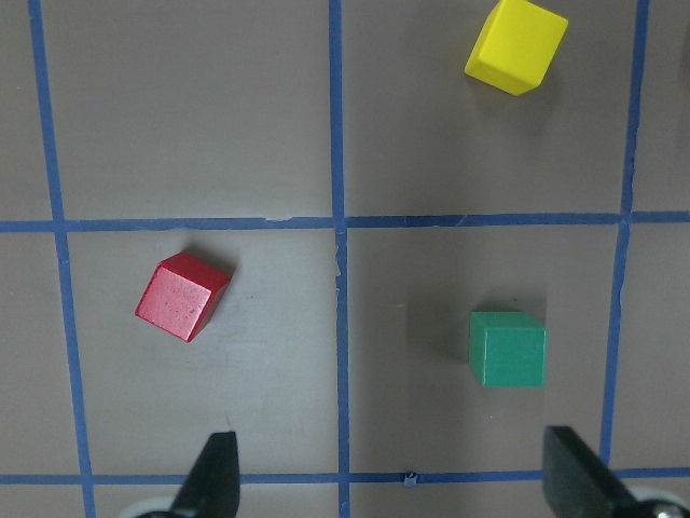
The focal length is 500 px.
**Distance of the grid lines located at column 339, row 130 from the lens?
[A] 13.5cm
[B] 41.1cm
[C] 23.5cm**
[B] 41.1cm

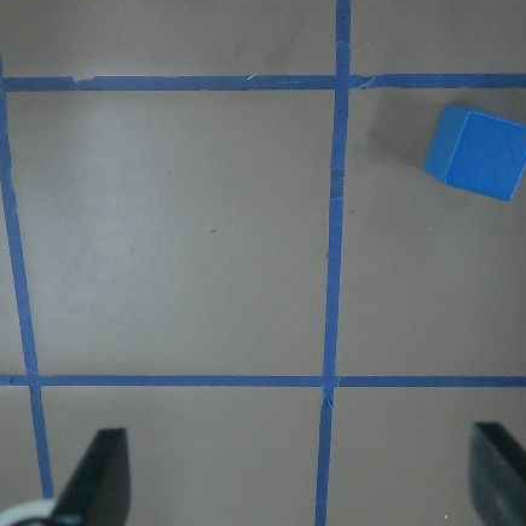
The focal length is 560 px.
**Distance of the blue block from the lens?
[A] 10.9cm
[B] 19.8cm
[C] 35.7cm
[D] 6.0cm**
[C] 35.7cm

